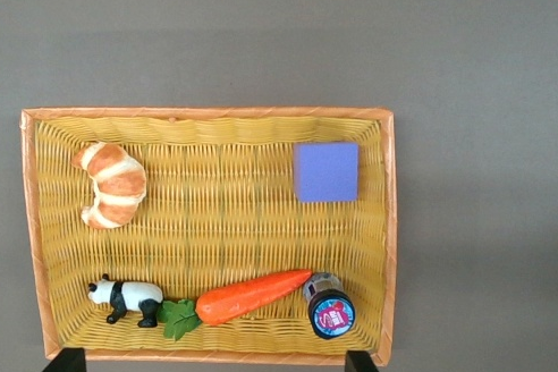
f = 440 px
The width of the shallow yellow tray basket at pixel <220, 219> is 27.5 centimeters.
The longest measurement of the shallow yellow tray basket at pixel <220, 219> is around 39.7 centimeters.
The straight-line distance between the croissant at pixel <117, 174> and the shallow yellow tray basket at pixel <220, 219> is 13.3 centimeters.
